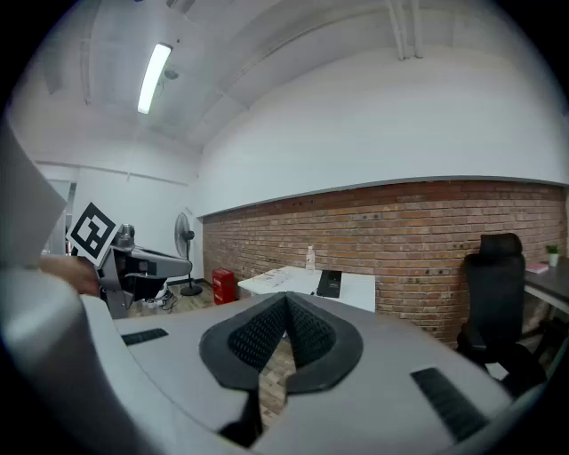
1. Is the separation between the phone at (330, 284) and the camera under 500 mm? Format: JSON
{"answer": false}
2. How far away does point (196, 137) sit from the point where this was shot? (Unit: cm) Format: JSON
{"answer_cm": 243.5}
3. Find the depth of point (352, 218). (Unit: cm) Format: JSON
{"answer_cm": 101.4}
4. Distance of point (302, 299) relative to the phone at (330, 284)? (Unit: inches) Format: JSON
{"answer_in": 26.8}
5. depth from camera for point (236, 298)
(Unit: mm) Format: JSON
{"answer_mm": 1824}
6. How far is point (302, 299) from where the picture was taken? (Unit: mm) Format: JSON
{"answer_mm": 96}
